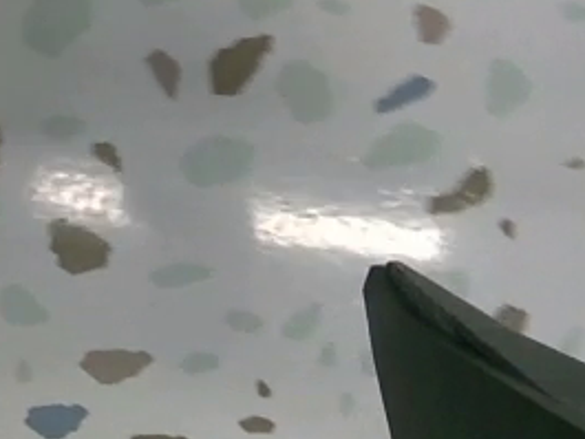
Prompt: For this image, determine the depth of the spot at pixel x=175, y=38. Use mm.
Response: 229 mm

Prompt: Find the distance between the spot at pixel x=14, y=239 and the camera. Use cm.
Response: 24.0 cm

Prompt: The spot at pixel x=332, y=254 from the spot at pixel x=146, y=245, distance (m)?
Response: 0.053 m

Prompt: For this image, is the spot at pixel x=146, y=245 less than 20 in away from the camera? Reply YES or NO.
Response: YES

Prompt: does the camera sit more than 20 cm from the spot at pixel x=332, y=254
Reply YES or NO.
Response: YES

